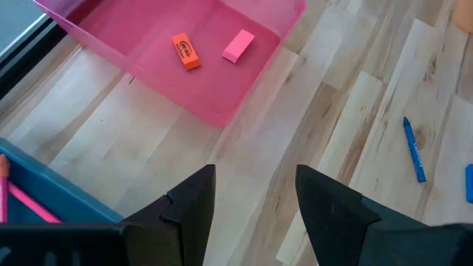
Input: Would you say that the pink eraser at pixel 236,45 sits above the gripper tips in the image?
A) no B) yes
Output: B
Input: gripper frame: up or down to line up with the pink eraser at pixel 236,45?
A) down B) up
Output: B
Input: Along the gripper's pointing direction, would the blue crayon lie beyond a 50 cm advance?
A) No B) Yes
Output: A
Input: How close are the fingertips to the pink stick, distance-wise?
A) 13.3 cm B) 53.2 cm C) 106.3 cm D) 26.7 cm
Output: D
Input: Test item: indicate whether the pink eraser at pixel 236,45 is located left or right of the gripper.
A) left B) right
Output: A
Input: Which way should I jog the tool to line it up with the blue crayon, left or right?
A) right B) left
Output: A
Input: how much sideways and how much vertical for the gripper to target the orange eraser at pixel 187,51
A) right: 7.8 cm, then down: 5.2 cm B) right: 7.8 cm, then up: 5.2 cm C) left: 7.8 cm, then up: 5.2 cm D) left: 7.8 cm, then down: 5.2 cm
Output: C
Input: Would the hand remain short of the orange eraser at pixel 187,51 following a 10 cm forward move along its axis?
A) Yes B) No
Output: A
